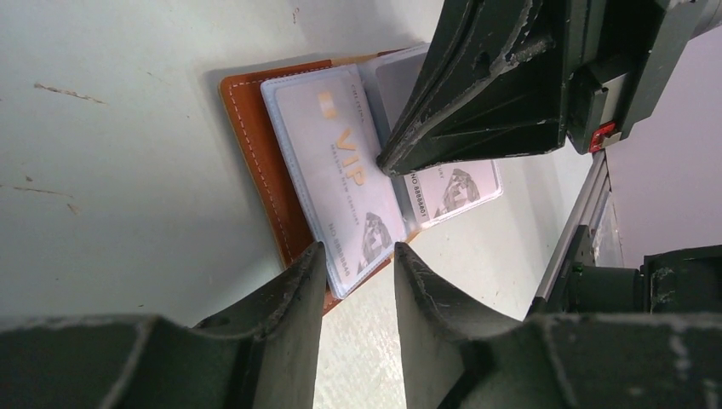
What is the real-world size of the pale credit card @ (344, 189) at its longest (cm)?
9.1 cm
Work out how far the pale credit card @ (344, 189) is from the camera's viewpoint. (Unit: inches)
6.4 in
